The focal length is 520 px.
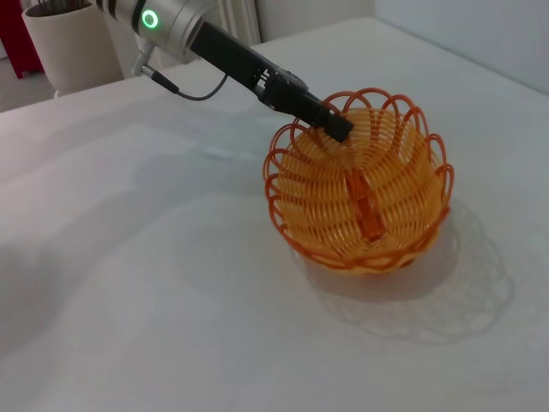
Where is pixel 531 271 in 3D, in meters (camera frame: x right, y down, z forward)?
(0.162, 0.042, 0.339)

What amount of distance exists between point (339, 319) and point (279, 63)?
18.08 inches

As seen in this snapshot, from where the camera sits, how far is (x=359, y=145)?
392 mm

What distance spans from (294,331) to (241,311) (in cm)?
4.1

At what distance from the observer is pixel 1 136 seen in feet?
2.068

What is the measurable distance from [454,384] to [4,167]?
19.58 inches

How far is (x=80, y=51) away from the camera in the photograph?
171.8cm

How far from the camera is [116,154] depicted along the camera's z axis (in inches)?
21.70

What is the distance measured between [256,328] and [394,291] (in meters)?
0.092

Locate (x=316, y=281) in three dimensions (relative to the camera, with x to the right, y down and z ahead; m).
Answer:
(0.025, 0.051, 0.357)

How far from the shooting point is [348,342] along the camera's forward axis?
1.025 feet

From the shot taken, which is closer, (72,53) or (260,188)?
(260,188)

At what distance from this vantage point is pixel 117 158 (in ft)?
1.785

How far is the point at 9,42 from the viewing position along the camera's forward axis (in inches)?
96.14

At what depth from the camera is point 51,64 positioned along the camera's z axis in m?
1.765

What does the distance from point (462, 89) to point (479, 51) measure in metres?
0.073

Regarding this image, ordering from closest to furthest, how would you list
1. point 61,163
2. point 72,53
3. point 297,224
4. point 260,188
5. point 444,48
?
point 297,224 < point 260,188 < point 61,163 < point 444,48 < point 72,53

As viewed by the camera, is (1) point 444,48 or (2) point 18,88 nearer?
(1) point 444,48

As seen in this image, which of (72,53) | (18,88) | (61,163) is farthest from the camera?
(18,88)

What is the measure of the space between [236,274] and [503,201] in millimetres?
210

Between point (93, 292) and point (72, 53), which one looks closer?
point (93, 292)

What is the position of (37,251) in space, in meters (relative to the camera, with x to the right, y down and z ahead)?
(-0.200, 0.036, 0.431)

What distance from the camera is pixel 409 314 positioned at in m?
0.323
